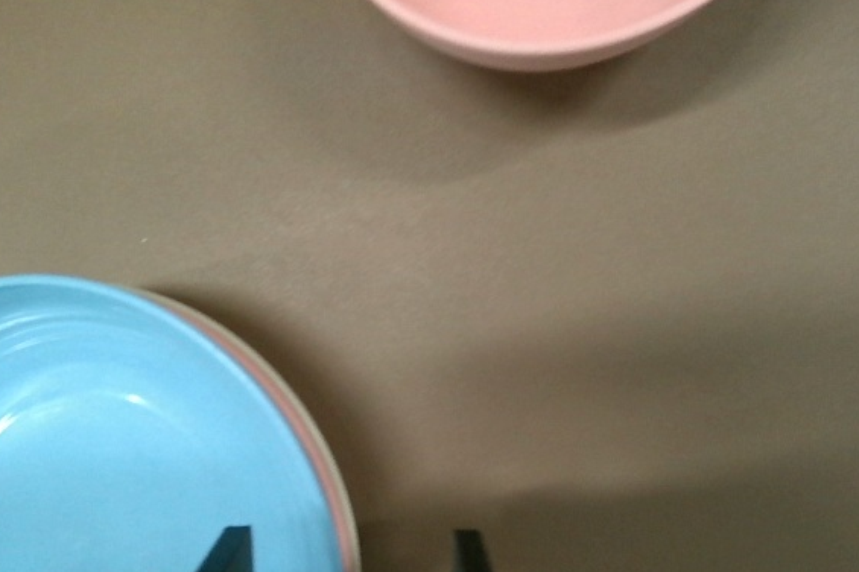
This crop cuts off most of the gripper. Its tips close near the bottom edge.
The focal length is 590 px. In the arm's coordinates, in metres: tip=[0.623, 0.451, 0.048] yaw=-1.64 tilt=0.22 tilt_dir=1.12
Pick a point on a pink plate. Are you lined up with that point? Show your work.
Pink plate: at (335, 505)
Spot straight below the gripper: (391, 507)
Offset right in the image: about -0.012 m
Offset up in the image: about 0.009 m
Image right, in the arm's axes = (cos(yaw), sin(yaw)) = (cos(-1.64), sin(-1.64)) = (-0.069, -0.998)
Image up, in the arm's axes = (-sin(yaw), cos(yaw)) = (0.998, -0.069)
Move = offset right * image right + offset up * image up = -0.012 * (-0.069, -0.998) + 0.009 * (0.998, -0.069) = (0.010, 0.011) m
Goal = tip + move = (0.623, 0.451) + (0.010, 0.011) = (0.633, 0.462) m
Length of the move = sqrt(0.010^2 + 0.011^2) = 0.015 m
Lined up (within 0.02 m)? 0.015 < 0.02, so yes
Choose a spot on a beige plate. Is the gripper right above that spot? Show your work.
Beige plate: at (348, 543)
Spot straight below the gripper: (391, 507)
Offset right in the image: about -0.008 m
Offset up in the image: about -0.004 m
Image right, in the arm's axes = (cos(yaw), sin(yaw)) = (cos(-1.64), sin(-1.64)) = (-0.069, -0.998)
Image up, in the arm's axes = (-sin(yaw), cos(yaw)) = (0.998, -0.069)
Move = offset right * image right + offset up * image up = -0.008 * (-0.069, -0.998) + (-0.004) * (0.998, -0.069) = (-0.003, 0.008) m
Goal = tip + move = (0.623, 0.451) + (-0.003, 0.008) = (0.620, 0.459) m
Length of the move = sqrt((-0.003)^2 + 0.008^2) = 0.009 m
Lined up (within 0.02 m)? 0.009 < 0.02, so yes
